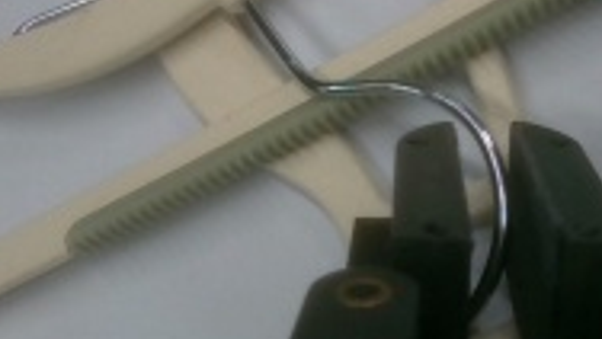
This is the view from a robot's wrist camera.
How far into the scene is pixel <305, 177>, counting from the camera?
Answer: Close to 5.0in.
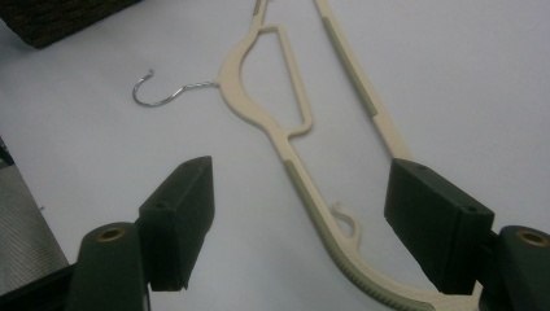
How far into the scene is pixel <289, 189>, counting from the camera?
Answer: Close to 7.5in.
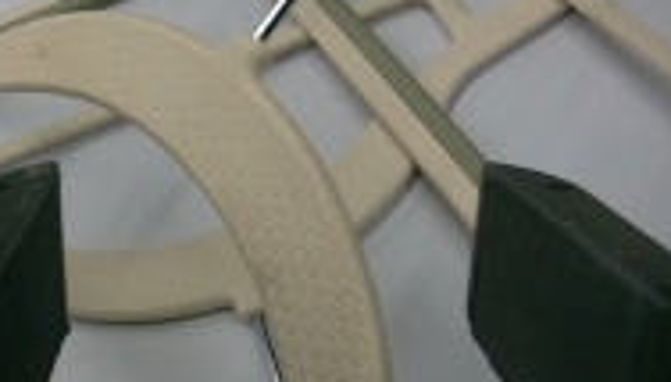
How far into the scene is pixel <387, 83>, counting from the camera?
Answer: Close to 7.7in.
